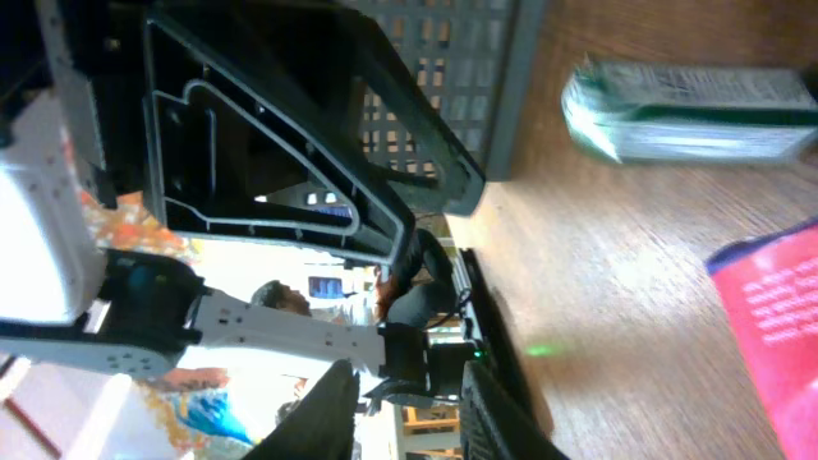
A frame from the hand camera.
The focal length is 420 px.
Within 50 mm, is the end effector aimed at the grey basket at pixel x=464, y=40? (Y/N)
Answer:
N
I need the approach-axis distance from the fingertips to the grey basket at pixel x=464, y=40. [mm] Roughly is fine. Just the number.
Answer:
370
